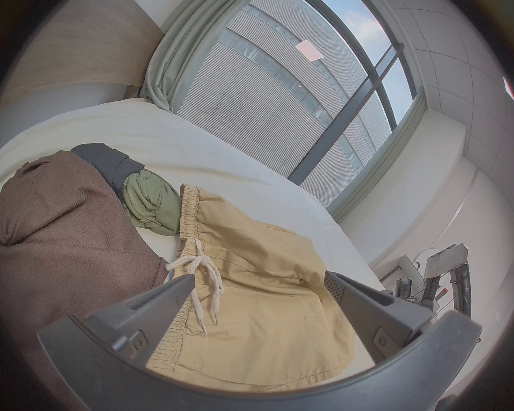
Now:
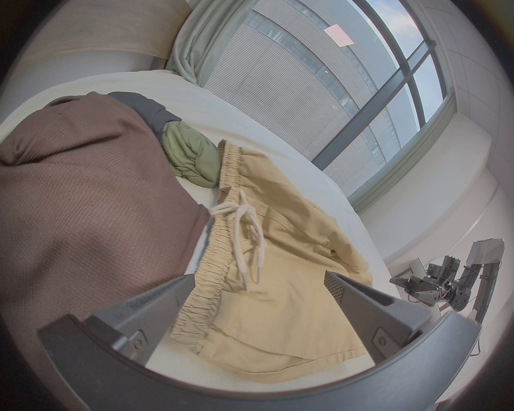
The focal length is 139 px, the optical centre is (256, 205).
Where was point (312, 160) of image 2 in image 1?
[289, 176]
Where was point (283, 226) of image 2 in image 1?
[243, 267]
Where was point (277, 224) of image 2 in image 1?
[236, 266]
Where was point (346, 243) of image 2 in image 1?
[312, 272]
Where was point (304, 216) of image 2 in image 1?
[262, 256]
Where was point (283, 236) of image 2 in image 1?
[244, 277]
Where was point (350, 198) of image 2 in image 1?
[330, 207]
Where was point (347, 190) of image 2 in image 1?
[326, 199]
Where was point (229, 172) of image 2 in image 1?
[188, 221]
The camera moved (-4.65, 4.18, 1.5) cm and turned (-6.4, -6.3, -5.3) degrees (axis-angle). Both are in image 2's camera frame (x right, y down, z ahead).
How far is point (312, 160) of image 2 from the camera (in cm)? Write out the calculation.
Same point in image 1: (289, 176)
Lens distortion: small
Corrected for the turn = (289, 176) rotated by (6.4, 6.3, 5.3) degrees = (310, 162)
Shift in x = 310 − 312 = -2 px, too small to triangulate
Depth by eye ≈ 140.6 cm
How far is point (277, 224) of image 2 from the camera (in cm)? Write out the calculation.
Same point in image 1: (236, 266)
Lens distortion: small
Corrected for the turn = (236, 266) rotated by (6.4, 6.3, 5.3) degrees = (247, 246)
Shift in x = 247 − 277 = -30 px
Pixels from centre = 247 − 256 = -9 px
Depth = (focal length × move right − pixels from centre × move ahead) / shift = (139 × (-4.65) − (-9) × 1.5) / (-30) = (-646.35 − (-13.5)) / (-30) = -632.85 / (-30) = 21.1 cm
